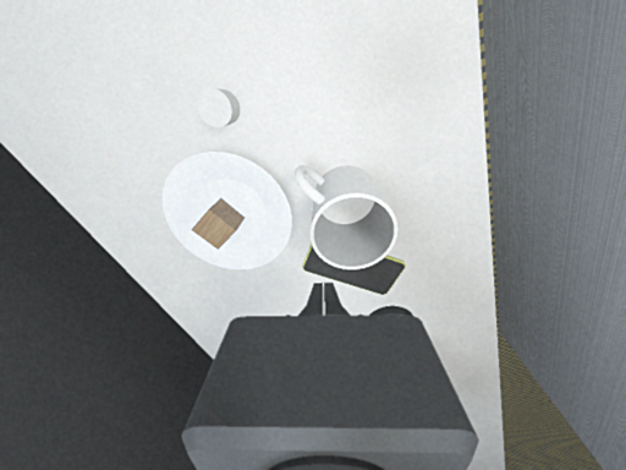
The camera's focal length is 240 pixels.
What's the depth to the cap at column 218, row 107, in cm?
24.8 centimetres

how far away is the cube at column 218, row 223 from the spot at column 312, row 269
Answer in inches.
6.2 inches

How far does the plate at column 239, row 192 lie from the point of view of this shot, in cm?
32.2 centimetres

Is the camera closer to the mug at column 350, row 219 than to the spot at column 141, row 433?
yes

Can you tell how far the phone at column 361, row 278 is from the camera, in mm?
381 millimetres

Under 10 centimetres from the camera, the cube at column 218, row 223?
no

